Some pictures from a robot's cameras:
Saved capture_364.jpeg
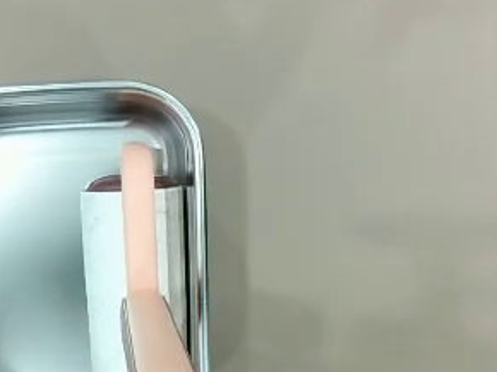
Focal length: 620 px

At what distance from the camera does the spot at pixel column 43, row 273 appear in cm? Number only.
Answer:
28.7
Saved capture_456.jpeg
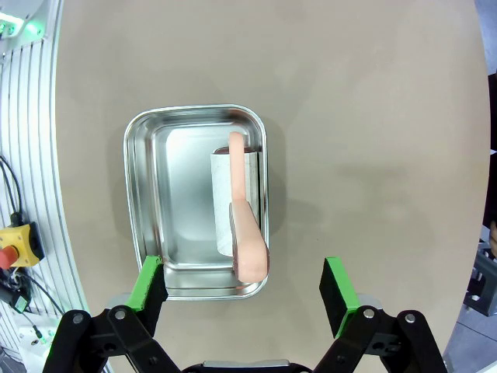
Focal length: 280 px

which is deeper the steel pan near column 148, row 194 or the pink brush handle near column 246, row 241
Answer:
steel pan
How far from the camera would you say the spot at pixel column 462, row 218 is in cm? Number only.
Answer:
32.6
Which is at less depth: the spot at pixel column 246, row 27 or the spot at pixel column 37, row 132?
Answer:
spot at pixel column 246, row 27
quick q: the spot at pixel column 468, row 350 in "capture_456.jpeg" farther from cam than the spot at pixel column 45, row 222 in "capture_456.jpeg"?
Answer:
Yes.
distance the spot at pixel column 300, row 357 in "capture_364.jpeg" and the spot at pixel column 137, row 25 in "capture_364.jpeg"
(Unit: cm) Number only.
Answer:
18.5
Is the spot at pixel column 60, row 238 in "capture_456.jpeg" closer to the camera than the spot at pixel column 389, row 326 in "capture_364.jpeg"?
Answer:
No.
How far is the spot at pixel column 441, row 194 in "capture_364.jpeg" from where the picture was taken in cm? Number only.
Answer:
32.1
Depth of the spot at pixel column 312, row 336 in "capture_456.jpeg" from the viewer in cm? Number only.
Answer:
34.7
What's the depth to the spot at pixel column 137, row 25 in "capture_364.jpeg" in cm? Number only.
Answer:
29.0
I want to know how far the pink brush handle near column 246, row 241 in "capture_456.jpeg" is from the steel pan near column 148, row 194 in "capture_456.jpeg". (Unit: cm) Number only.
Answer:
17.6
